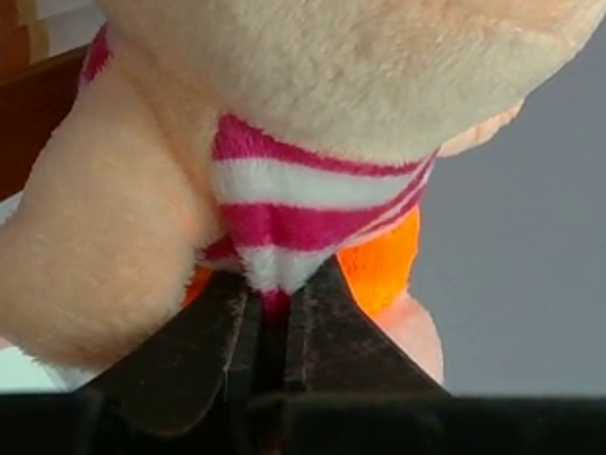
3in — is the surface at <102, 230> closer than that to the camera? Write 1 for yes and 0 for no. 0
So how far away from us is the surface at <371, 110> in this picture? 3.7in, roughly.
Estimate depth: the surface at <569, 224>. Estimated at 11.6in.
How far into the scene is the surface at <161, 12>, counting from the camera? Roughly 3.5in from the viewpoint.
